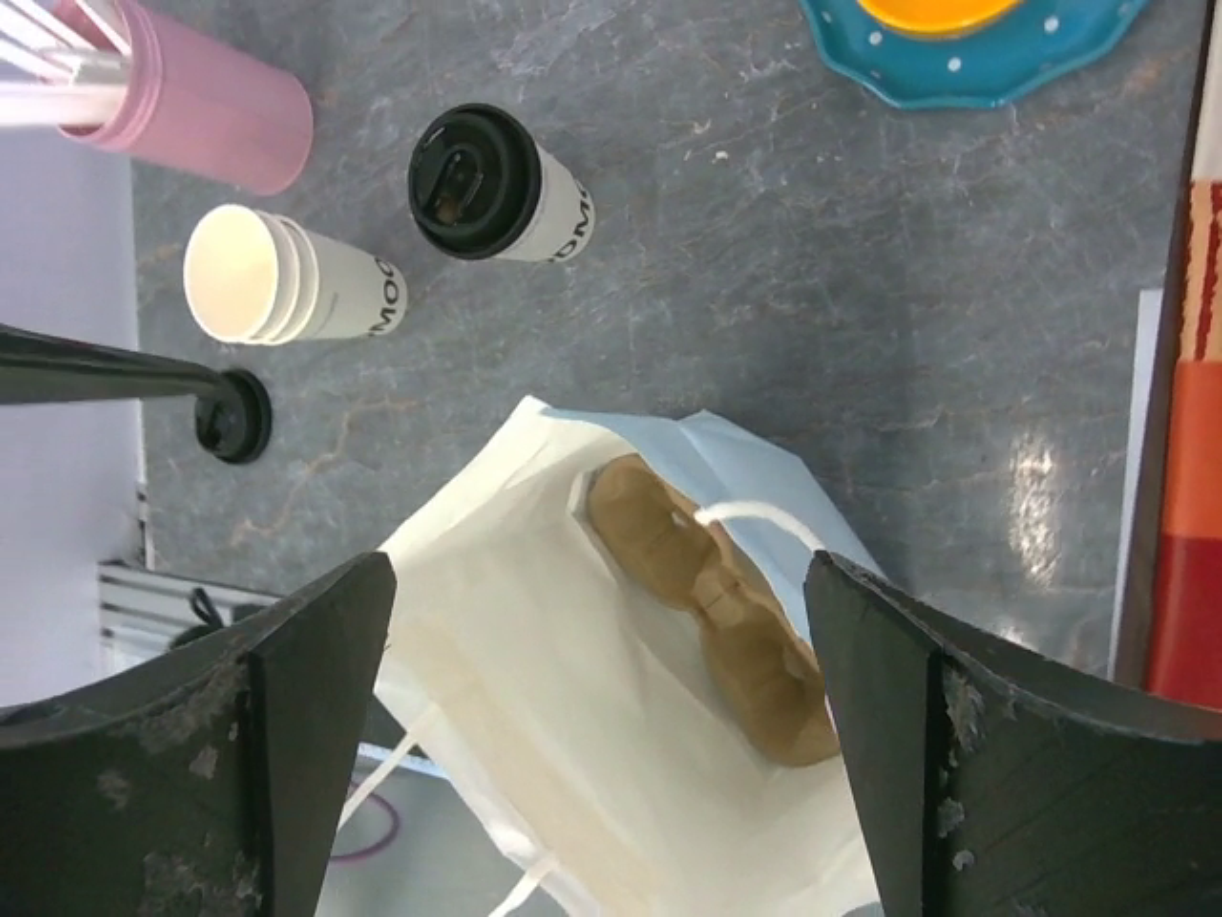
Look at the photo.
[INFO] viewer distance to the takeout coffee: 422 millimeters.
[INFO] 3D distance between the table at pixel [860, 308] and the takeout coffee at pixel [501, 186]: 229 millimeters.
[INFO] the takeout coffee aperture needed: 116 millimeters.
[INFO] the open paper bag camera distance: 371 millimeters.
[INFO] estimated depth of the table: 462 millimeters.
